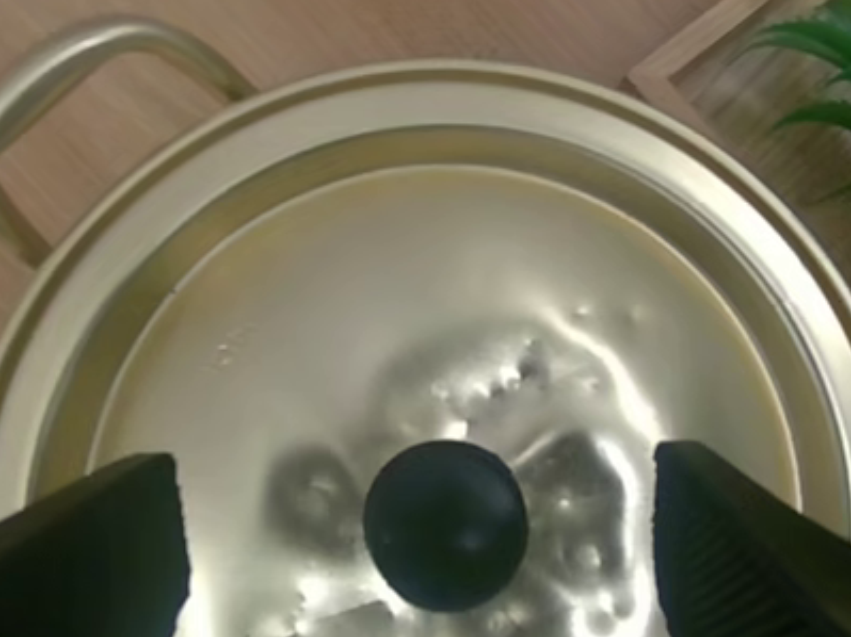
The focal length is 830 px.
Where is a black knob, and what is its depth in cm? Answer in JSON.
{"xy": [442, 525], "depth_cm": 11.9}
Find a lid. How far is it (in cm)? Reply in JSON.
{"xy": [461, 329], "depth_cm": 15.2}
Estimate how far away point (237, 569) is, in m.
0.14
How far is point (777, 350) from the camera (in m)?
0.16
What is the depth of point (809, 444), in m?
0.16
